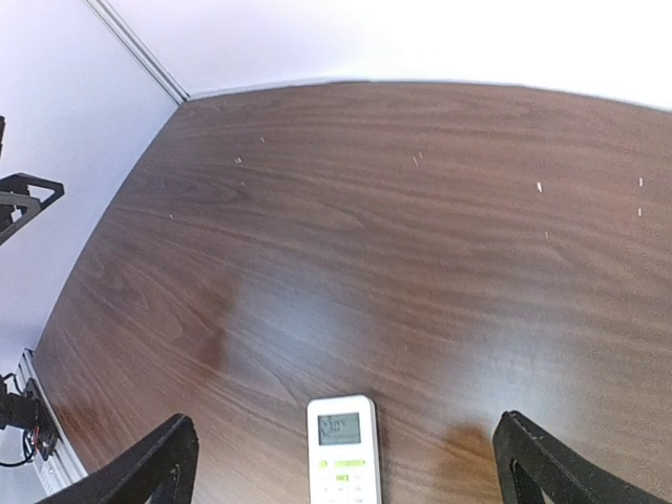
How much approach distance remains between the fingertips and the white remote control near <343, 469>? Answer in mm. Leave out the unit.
90
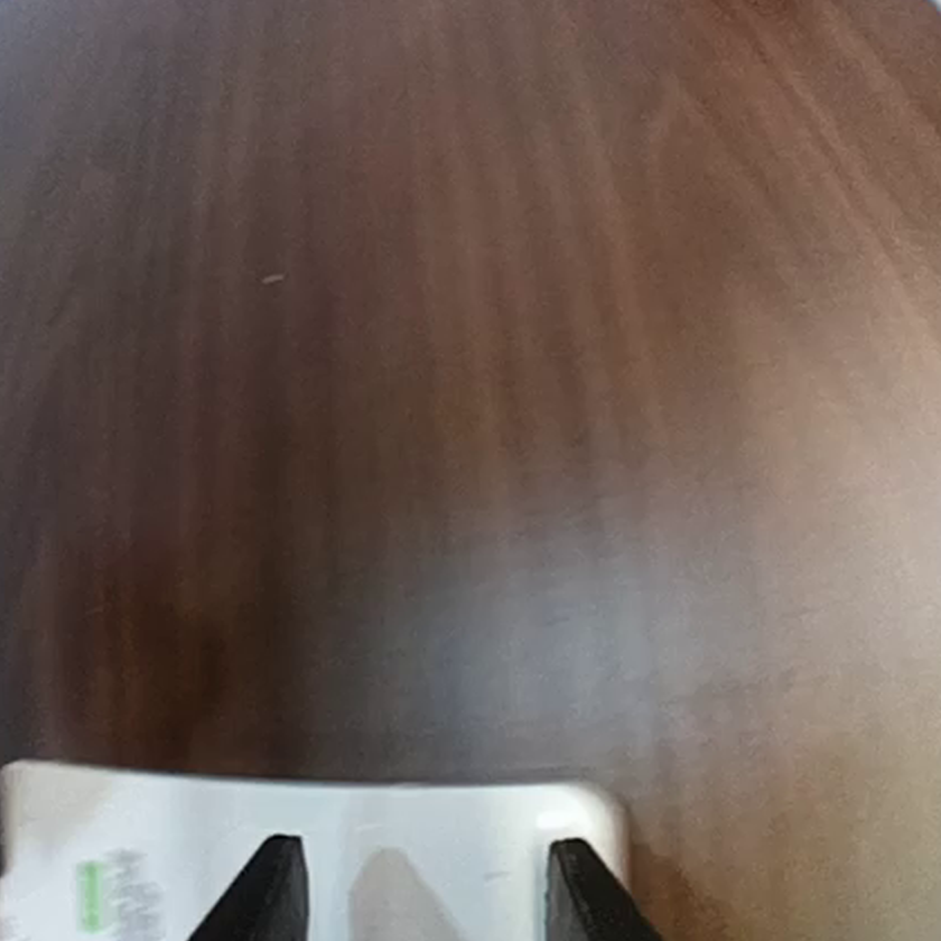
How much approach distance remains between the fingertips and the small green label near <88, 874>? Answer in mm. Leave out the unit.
20
